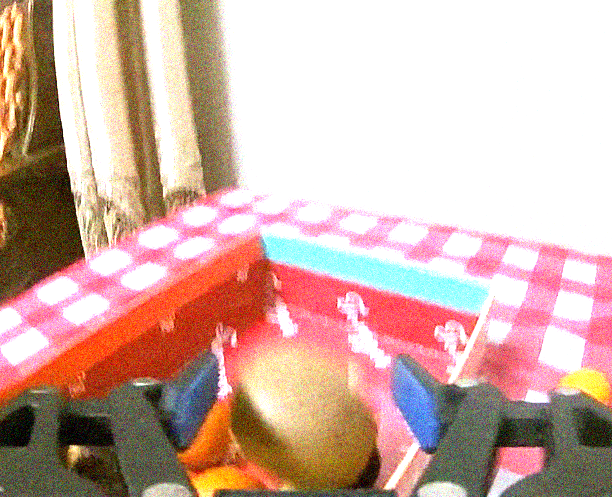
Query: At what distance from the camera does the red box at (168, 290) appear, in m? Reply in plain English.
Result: Along the camera's viewing axis, the red box at (168, 290) is 0.263 m out.
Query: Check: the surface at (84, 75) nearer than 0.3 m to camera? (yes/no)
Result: No
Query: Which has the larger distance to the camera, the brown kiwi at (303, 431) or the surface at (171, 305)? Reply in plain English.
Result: Of the brown kiwi at (303, 431) and the surface at (171, 305), the more remote from the camera is the surface at (171, 305).
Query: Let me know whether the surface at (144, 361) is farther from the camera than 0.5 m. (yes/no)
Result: No
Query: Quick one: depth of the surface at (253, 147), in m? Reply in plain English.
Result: From where the picture was taken, the surface at (253, 147) is about 0.628 m away.
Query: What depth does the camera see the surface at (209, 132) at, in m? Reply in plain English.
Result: The surface at (209, 132) appears at a camera distance of 0.664 m.
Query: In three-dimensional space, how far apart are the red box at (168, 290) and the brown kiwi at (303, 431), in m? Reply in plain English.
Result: The distance separating the red box at (168, 290) and the brown kiwi at (303, 431) is roughly 0.168 m.
